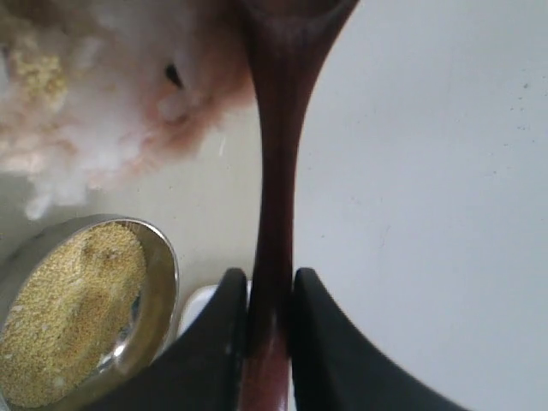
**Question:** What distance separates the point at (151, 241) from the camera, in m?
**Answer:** 0.318 m

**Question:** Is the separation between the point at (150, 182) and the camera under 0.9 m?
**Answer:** yes

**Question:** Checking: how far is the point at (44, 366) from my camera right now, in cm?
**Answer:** 26.1 cm

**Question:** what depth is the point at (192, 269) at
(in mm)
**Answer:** 452 mm

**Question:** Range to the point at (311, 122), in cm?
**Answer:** 54.3 cm

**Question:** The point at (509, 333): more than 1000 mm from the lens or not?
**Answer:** no

